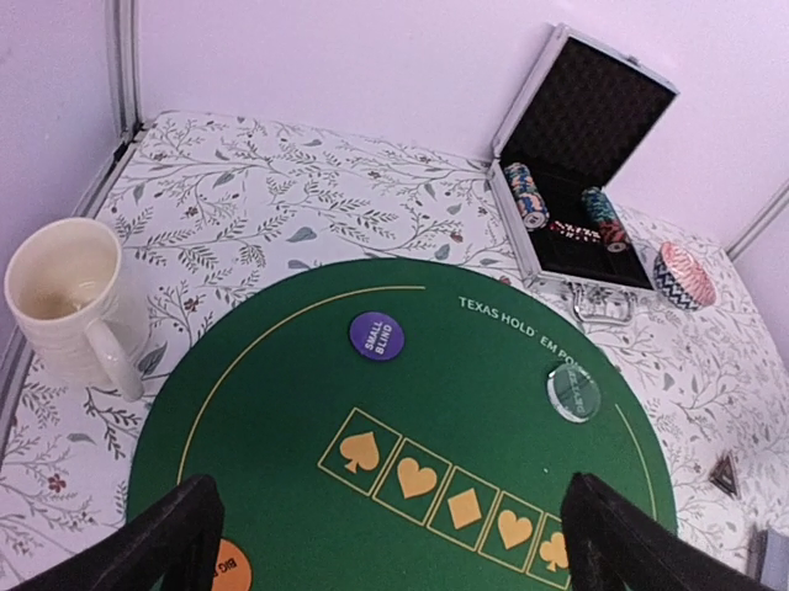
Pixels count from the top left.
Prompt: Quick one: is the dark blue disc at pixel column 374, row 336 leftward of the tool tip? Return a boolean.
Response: true

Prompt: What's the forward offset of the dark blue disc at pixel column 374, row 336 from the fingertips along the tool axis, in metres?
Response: Still 0.238 m.

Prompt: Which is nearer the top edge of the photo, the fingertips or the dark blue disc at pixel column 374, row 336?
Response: The dark blue disc at pixel column 374, row 336 is closer to the top edge than the fingertips.

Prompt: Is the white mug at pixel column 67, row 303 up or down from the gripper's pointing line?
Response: Move the gripper down.

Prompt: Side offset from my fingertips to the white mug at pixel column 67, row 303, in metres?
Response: It comes to 0.257 m left.

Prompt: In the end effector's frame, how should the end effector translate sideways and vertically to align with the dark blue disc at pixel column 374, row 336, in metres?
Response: Shift 0.016 m left and 0.100 m down.

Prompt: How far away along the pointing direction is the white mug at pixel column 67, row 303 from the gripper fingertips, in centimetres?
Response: Looks like 17.0 cm.

